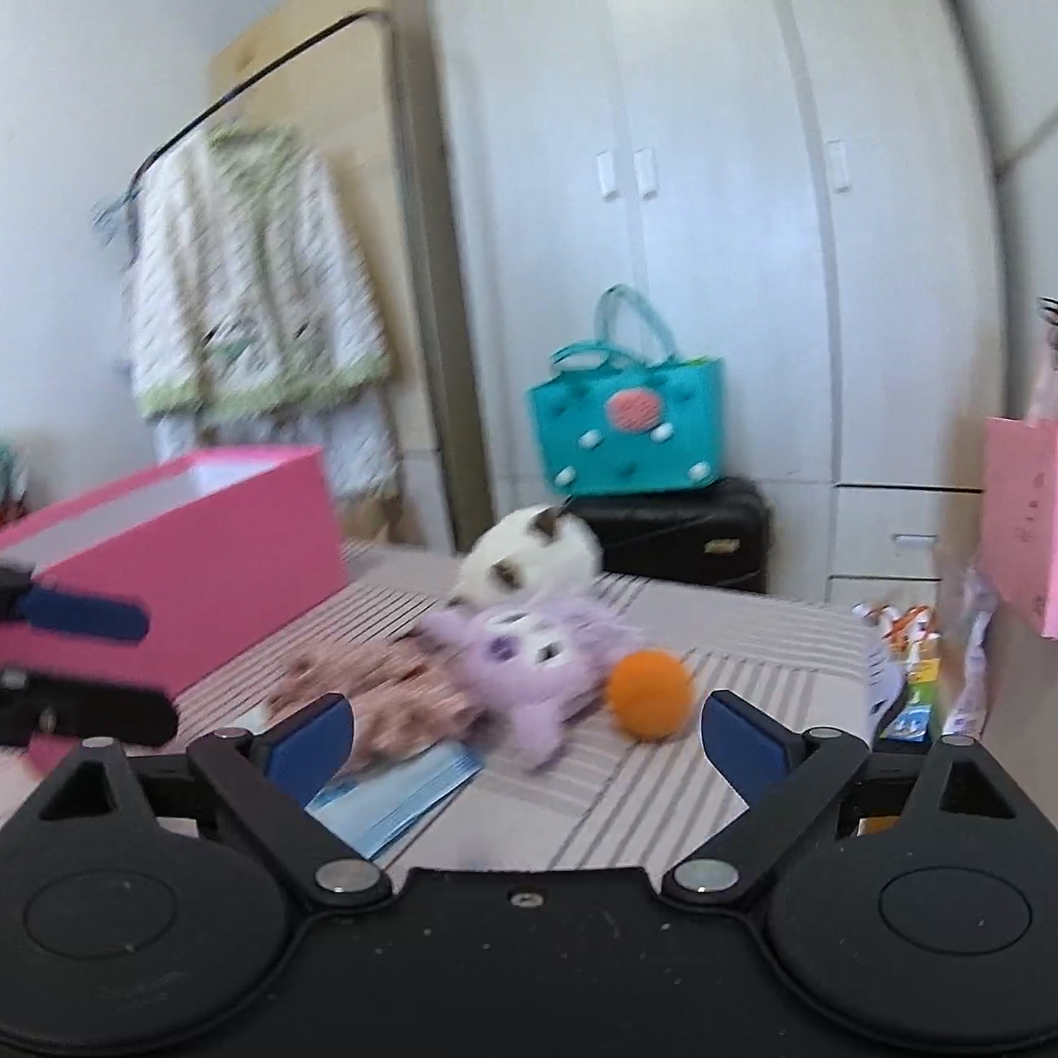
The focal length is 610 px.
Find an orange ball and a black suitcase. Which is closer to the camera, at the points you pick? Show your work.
Orange ball: at (649, 688), depth ≈ 25.7 cm
Black suitcase: at (708, 538), depth ≈ 92.7 cm
Comparison: 25.7 < 92.7
Closer to the camera: orange ball
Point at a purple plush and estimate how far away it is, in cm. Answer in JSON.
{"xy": [536, 662], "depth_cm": 27.9}
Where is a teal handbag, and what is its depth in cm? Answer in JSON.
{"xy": [622, 424], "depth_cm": 93.2}
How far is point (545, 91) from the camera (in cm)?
90.2
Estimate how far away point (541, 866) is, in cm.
20.5
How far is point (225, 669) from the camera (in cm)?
35.8
